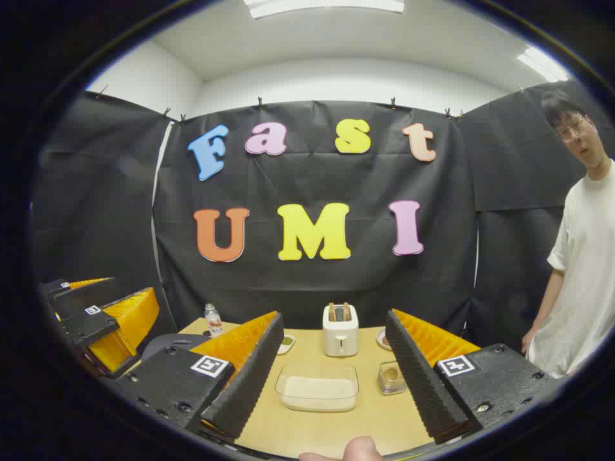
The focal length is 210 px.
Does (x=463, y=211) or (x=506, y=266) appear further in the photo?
(x=463, y=211)

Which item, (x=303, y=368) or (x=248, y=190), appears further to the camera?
(x=248, y=190)

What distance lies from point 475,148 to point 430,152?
1.062ft

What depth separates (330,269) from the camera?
0.967 meters

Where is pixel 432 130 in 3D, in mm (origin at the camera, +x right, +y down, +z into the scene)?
(761, -735, 966)

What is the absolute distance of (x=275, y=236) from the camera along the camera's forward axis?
998 mm

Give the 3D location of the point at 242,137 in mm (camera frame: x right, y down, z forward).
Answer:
(-378, -585, 996)

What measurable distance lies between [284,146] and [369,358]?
3.789 feet

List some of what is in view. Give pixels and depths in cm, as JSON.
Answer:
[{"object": "rice tray", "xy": [318, 389], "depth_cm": 42.0}]

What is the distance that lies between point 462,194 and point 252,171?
3.847ft

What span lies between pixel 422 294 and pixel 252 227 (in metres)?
0.960

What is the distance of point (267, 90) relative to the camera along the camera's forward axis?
1.040 metres

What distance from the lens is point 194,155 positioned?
0.936 metres

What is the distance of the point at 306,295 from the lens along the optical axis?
956 millimetres

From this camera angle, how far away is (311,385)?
1.449ft

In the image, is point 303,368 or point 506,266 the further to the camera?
point 506,266

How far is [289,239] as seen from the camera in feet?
3.276

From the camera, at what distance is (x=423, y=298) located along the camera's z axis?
0.900 m
